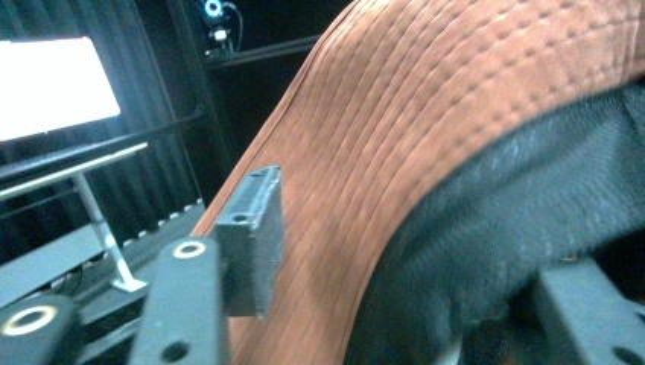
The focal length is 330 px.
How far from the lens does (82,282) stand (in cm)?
181.3

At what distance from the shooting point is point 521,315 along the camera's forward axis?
0.068 metres

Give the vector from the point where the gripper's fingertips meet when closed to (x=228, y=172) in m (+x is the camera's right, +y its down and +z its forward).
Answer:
(-0.451, -0.056, 1.441)

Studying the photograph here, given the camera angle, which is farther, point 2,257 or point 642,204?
point 2,257

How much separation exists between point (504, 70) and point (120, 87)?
2470 mm

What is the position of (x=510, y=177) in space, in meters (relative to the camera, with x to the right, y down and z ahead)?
(0.043, -0.001, 0.075)

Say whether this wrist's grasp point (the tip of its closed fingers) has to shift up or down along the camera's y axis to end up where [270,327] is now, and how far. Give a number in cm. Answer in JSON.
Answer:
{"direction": "down", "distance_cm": 3.9}

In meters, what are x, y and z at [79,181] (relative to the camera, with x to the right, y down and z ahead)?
(-1.095, -0.005, 1.476)

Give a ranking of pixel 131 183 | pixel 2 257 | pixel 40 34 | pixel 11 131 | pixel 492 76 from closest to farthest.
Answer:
pixel 492 76, pixel 11 131, pixel 2 257, pixel 40 34, pixel 131 183

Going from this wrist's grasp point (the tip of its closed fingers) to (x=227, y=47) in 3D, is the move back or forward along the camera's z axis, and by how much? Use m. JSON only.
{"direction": "forward", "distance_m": 1.257}

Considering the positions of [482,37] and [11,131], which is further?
[11,131]

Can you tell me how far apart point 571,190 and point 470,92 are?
0.130ft

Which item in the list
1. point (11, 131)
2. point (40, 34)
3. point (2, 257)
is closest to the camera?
point (11, 131)

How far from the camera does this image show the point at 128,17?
6.812 ft

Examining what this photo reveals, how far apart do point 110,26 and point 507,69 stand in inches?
98.81

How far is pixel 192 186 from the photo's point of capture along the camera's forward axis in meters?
2.540

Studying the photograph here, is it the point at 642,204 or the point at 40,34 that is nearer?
the point at 642,204

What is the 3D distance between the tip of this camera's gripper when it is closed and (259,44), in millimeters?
1409

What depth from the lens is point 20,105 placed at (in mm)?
1214

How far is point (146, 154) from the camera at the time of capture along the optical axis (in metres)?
2.242

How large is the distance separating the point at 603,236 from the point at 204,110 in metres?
1.535

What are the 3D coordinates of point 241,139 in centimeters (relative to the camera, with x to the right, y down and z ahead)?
(-38.5, -20.7, 156.0)

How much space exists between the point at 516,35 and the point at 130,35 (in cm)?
255.3

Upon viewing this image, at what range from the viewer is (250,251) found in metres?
0.081

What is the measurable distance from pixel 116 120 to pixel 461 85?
2424 mm

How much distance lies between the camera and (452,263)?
87 mm

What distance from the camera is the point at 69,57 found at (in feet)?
4.341
